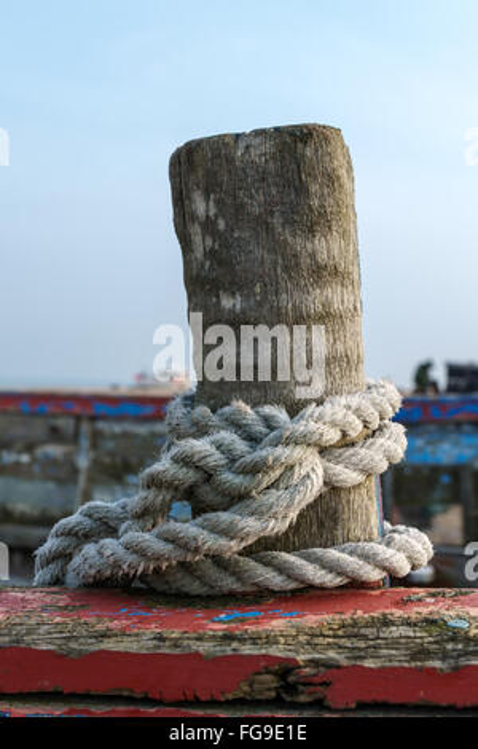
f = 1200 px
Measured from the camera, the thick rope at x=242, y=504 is 93.2 cm away.
